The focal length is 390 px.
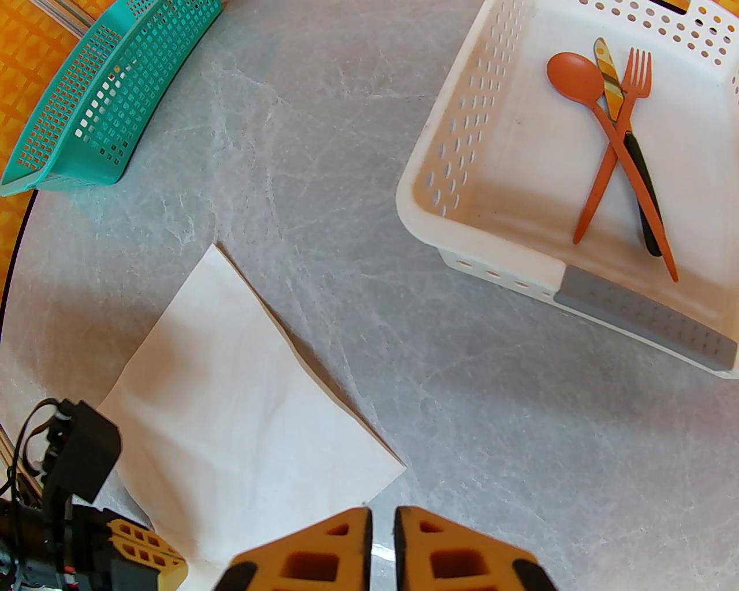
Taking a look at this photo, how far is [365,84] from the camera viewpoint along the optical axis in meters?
0.250

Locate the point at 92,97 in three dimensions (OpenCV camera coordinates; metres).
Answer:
(-0.251, -0.195, 0.221)

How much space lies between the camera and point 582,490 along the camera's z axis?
17.1 centimetres

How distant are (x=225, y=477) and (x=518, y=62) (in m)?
0.352

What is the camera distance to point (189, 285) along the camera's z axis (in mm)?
259

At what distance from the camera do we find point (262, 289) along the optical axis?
241 mm

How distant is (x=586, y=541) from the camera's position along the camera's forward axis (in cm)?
16.4

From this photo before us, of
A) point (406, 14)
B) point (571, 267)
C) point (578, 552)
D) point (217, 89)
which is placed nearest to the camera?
point (571, 267)

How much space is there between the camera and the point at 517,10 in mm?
177

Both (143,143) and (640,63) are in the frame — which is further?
(143,143)

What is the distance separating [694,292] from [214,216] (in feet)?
1.081

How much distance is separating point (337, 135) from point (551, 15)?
0.708ft

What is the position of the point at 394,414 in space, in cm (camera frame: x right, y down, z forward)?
(1.1, 5.2, 20.6)

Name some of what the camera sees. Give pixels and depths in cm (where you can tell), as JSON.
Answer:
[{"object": "paper napkin", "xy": [247, 414], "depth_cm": 22.8}, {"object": "white basket", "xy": [462, 173]}]

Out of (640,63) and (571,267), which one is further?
(640,63)

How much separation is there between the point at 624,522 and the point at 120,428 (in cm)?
36.9

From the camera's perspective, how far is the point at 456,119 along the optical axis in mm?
152

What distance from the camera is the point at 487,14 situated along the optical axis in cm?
14.4
